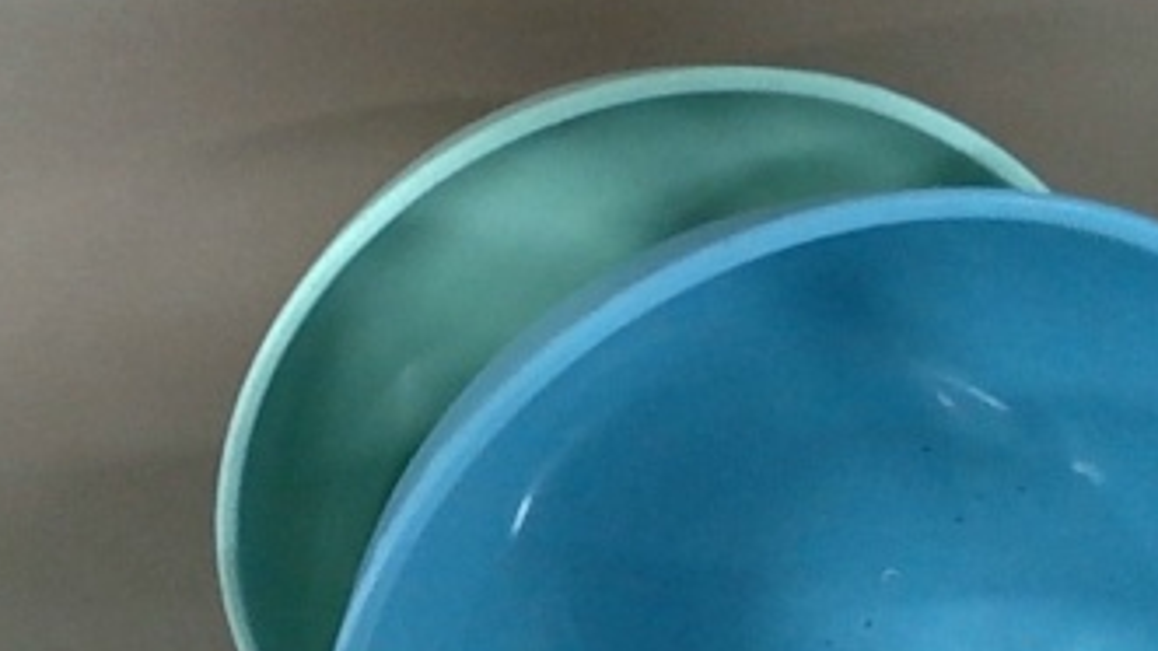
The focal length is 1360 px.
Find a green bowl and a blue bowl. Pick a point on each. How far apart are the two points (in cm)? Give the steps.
Green bowl: at (589, 173), depth: about 19.0 cm
Blue bowl: at (932, 568), depth: about 17.5 cm
Difference in the image plane: about 6.7 cm
Depth difference = 19.0 - 17.5 = 1.5 cm
Total distance = sqrt(difference in the image plane^2 + depth difference^2) = sqrt(6.7^2 + 1.5^2) = 6.9 cm
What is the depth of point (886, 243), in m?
0.16
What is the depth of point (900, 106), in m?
0.18
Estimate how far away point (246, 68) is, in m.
0.22
